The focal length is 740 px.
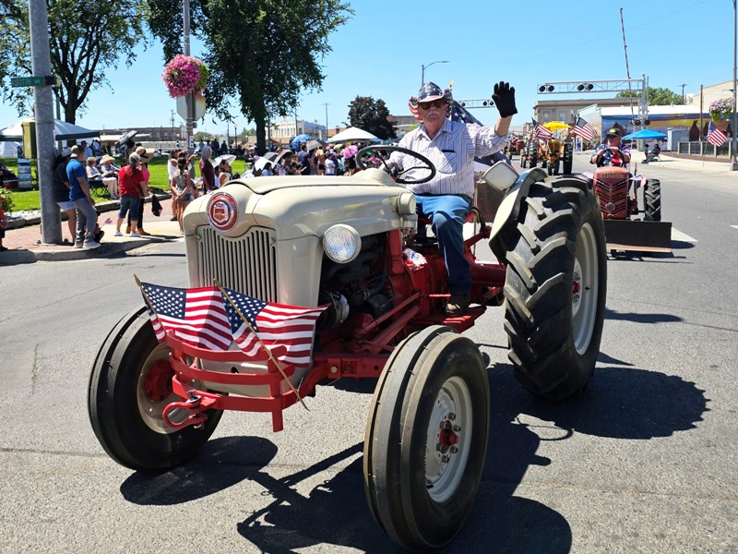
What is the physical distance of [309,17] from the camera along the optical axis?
151ft

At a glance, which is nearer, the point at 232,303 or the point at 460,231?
the point at 232,303

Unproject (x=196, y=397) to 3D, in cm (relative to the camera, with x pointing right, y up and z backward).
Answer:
(-84, -59, -360)

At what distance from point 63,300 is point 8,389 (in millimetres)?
3923

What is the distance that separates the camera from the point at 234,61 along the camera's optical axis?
45406 mm

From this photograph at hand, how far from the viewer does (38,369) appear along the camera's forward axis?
20.7 feet

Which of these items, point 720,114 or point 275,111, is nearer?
point 275,111

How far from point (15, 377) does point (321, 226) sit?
3.85m

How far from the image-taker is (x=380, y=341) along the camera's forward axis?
12.9 feet

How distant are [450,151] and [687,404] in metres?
2.34

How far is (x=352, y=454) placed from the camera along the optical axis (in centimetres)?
429

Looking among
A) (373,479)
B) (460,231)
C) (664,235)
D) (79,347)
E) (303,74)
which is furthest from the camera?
(303,74)

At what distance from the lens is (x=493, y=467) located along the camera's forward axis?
13.3 ft

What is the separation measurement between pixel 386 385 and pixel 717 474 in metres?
2.00

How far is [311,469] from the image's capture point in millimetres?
4102

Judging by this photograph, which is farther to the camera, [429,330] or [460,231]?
[460,231]

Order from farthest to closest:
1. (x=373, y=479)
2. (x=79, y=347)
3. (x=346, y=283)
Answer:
(x=79, y=347)
(x=346, y=283)
(x=373, y=479)

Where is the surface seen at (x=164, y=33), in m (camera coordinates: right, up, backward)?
(-13.28, 15.80, -48.16)

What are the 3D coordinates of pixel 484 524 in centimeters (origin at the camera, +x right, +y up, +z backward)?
(54, -116, -346)

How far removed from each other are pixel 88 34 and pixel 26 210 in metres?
25.0

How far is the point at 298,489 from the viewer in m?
3.86

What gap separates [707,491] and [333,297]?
2.11 m

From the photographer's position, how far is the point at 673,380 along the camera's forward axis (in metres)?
5.46
